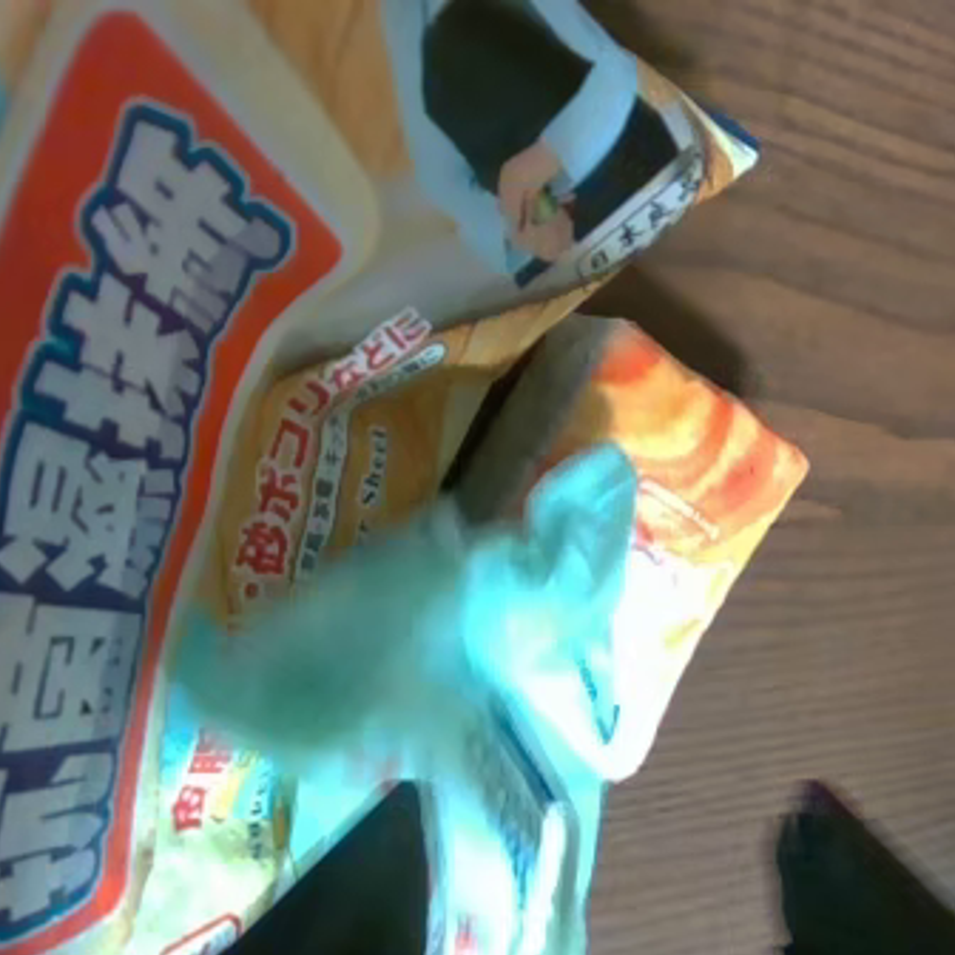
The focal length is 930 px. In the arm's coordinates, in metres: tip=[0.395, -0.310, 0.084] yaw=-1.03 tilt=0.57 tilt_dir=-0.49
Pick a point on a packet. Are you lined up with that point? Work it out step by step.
Packet: at (140, 194)
Going straight down, the gripper lands at: (455, 710)
Offset right in the picture ≈ -0.036 m
Offset up in the picture ≈ 0.064 m
Picture right, in the arm's axes = (cos(yaw), sin(yaw)) = (cos(-1.03), sin(-1.03)) = (0.515, -0.857)
Picture up, in the arm's axes = (-sin(yaw), cos(yaw)) = (0.857, 0.515)
Move = offset right × picture right + offset up × picture up = -0.036 × (0.515, -0.857) + 0.064 × (0.857, 0.515) = (0.036, 0.064) m
Target = tip + move = (0.395, -0.310) + (0.036, 0.064) = (0.431, -0.246) m
Length of the move = √(0.036² + 0.064²) = 0.073 m
Lined up (within 0.02 m)? 0.073 ≥ 0.02, so no
